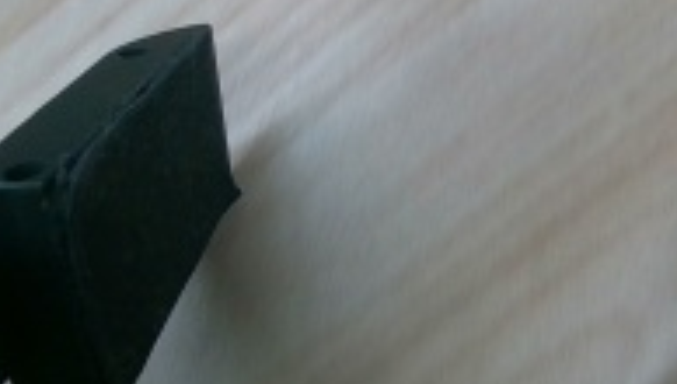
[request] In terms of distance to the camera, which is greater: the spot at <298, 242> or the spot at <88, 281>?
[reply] the spot at <298, 242>
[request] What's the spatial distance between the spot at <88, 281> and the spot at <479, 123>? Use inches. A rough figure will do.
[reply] 2 inches
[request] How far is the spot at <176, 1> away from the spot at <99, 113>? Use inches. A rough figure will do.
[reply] 2 inches
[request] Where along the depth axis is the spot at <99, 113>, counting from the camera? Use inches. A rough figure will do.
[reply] 3 inches
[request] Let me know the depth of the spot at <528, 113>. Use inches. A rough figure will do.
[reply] 4 inches
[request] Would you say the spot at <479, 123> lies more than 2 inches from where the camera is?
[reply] yes
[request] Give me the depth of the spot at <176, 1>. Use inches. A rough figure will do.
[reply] 5 inches
